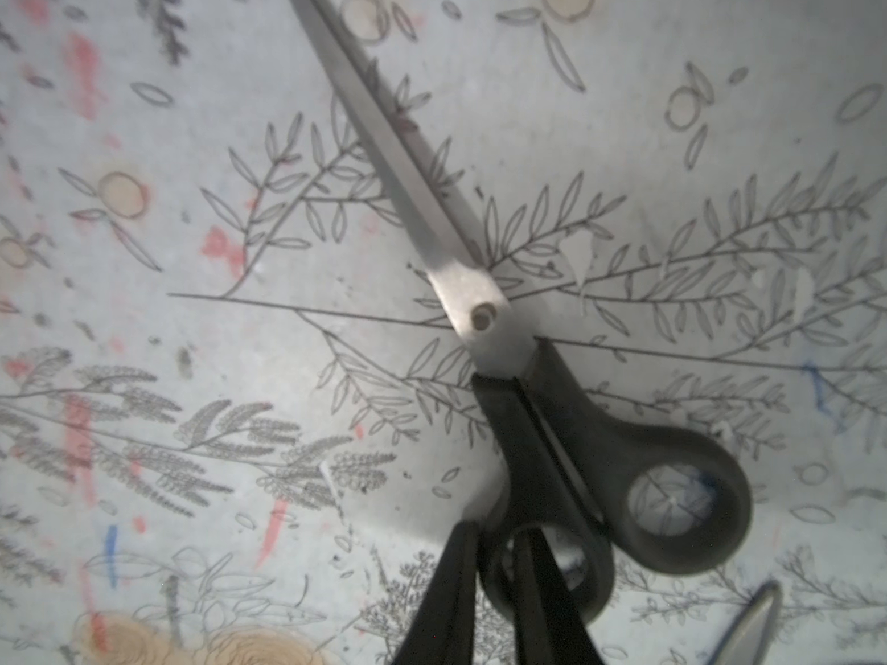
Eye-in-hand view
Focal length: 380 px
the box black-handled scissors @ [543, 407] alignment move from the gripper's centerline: Right: 1.0 centimetres, then up: 3.8 centimetres.
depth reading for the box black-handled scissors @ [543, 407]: 8.0 centimetres.
